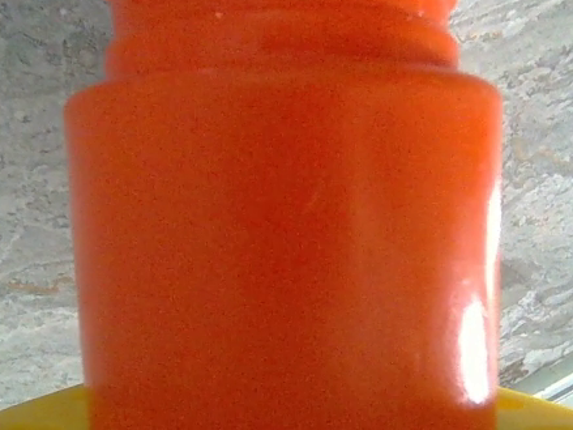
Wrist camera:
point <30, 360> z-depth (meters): 0.146
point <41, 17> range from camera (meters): 0.096
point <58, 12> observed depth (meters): 0.096
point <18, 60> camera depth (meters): 0.099
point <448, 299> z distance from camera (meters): 0.057
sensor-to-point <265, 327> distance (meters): 0.053
